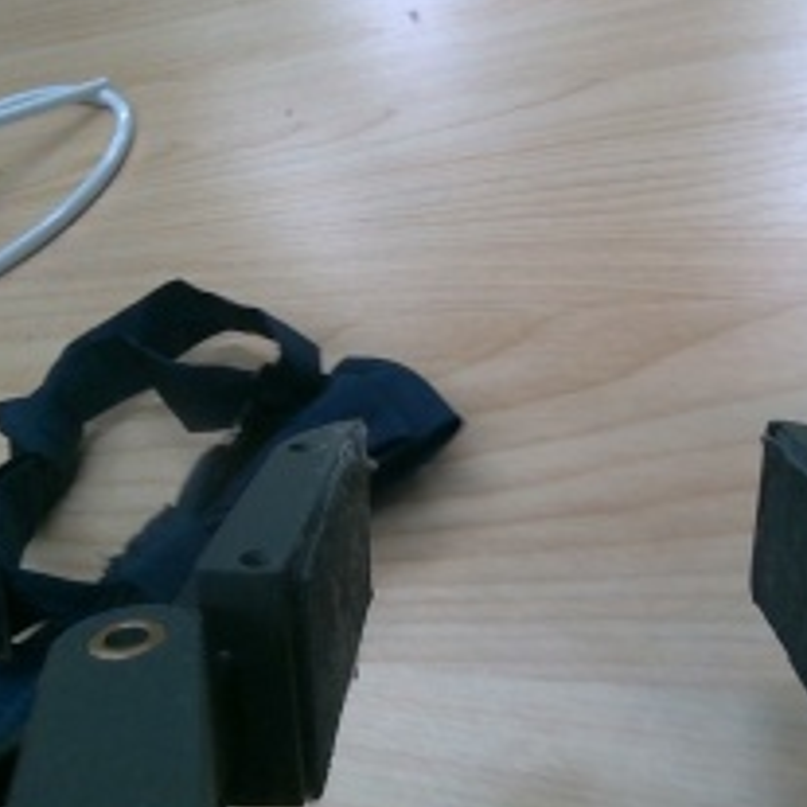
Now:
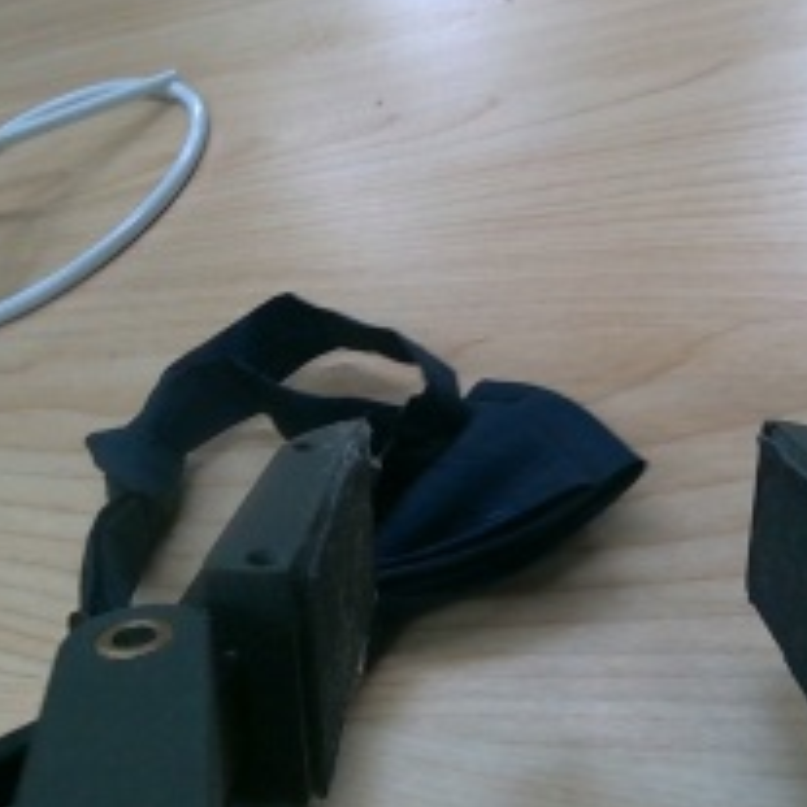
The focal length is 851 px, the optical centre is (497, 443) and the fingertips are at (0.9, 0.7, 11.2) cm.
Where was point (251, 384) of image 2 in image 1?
[143, 360]
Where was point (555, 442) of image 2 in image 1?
[392, 405]
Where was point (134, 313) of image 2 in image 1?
[51, 301]
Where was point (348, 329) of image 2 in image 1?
[228, 310]
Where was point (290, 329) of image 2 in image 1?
[183, 312]
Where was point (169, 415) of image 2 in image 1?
[68, 387]
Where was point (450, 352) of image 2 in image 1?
[327, 332]
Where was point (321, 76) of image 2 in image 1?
[242, 85]
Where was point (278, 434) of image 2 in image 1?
[166, 407]
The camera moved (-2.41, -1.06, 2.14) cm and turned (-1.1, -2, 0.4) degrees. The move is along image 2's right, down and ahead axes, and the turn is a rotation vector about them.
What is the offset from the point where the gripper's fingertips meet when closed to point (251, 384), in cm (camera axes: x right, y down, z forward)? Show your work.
Same point in image 1: (143, 360)
Lens distortion: small
Corrected for the turn = (143, 360) rotated by (1.1, 2, -0.4) degrees = (176, 347)
Disparity in x = 176 - 251 = -75 px
Pixels from centre = 176 - 497 = -321 px
Depth = (focal length * move right - pixels from centre * move ahead) / disparity = (851 * (-2.41) - (-321) * 2.14) / (-75) = (-2050.91 - (-686.94)) / (-75) = -1363.97 / (-75) = 18.2 cm
Right of the camera = (x - centre x) * depth / focal length = (251 - 497) * 18.2 / 851 = -5.3 cm
Down from the camera = (y - centre y) * depth / focal length = (384 - 443) * 18.2 / 851 = -1.3 cm
From the fingertips = (right, down, depth) - fingertips = (-5.3, -1.3, 18.2) - (0.9, 0.7, 11.2) = (-6.2, -2.0, 7.0) cm
Is that point where the fingertips would close? no
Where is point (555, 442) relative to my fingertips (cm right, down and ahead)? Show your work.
Same point in image 1: (392, 405)
Lens distortion: small
Corrected for the turn = (392, 405) rotated by (1.1, 2, -0.4) degrees = (422, 389)
Disparity in x = 422 - 555 = -133 px
Pixels from centre = 422 - 497 = -75 px
Depth = (focal length * move right - pixels from centre * move ahead) / disparity = (851 * (-2.41) - (-75) * 2.14) / (-133) = (-2050.91 - (-160.5)) / (-133) = -1890.41 / (-133) = 14.2 cm
Right of the camera = (x - centre x) * depth / focal length = (555 - 497) * 14.2 / 851 = 1.0 cm
Down from the camera = (y - centre y) * depth / focal length = (442 - 443) * 14.2 / 851 = 0.0 cm
From the fingertips = (right, down, depth) - fingertips = (1.0, 0.0, 14.2) - (0.9, 0.7, 11.2) = (0.1, -0.7, 3.0) cm
Is that point where the fingertips would close? no
